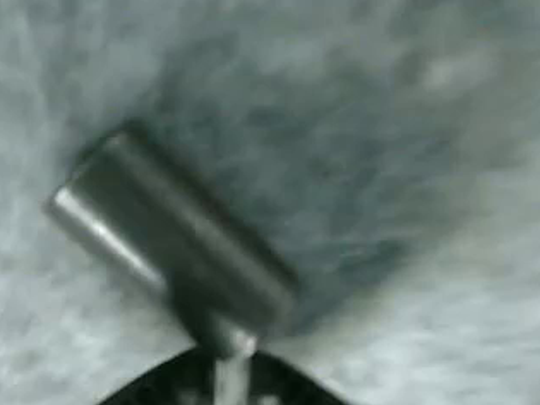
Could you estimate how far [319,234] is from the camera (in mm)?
122

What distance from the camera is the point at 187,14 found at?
111mm

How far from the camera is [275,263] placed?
12.2 cm

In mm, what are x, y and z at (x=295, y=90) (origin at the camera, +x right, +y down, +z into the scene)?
(4, -17, 115)

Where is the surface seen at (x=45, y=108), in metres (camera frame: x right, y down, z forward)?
(-0.033, -0.014, 0.113)

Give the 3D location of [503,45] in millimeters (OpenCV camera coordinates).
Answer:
(35, -24, 117)

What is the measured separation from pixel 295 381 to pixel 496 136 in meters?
0.049

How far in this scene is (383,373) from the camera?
0.425ft

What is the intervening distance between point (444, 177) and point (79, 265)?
59mm

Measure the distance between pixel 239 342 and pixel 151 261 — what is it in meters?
0.019

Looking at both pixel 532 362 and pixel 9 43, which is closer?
pixel 9 43

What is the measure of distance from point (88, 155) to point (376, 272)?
0.049 metres

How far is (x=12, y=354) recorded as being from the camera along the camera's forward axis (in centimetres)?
12.3

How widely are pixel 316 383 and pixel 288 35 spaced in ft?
0.167

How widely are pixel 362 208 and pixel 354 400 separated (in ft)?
0.111

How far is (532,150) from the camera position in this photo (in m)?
0.122

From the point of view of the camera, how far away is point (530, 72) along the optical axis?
118 mm

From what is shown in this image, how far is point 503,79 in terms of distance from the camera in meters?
0.118

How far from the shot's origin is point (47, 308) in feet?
0.398
